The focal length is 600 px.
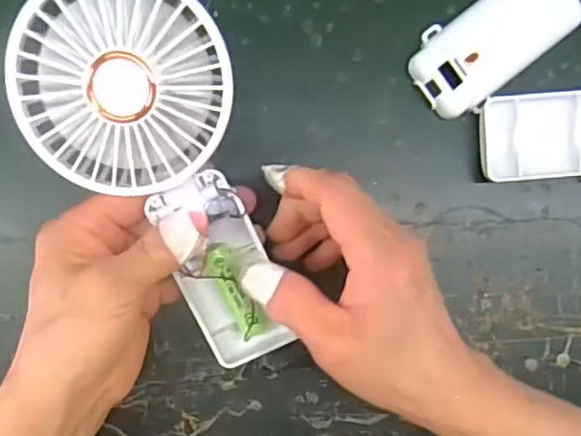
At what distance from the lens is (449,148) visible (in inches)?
13.60

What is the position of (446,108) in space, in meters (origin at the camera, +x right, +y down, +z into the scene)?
(0.084, -0.056, 0.339)

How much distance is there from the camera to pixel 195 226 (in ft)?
0.86

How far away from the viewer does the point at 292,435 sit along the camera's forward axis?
33.2cm

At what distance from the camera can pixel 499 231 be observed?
34.8 centimetres

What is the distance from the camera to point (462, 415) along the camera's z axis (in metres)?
0.25

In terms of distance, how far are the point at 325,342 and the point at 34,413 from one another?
5.01 inches

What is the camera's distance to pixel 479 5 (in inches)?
13.58

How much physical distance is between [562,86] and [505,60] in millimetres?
42

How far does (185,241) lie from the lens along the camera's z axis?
260 millimetres

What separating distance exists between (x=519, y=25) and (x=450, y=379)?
197 millimetres

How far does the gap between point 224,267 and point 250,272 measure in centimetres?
2.7

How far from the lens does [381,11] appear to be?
34.7cm

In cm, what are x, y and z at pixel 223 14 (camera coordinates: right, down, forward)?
(-3.7, -10.6, 33.7)

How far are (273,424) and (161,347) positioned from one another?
0.253 ft

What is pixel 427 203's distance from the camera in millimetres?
343

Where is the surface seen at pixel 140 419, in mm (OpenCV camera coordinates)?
(-84, 114, 323)

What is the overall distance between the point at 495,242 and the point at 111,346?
22.0 cm
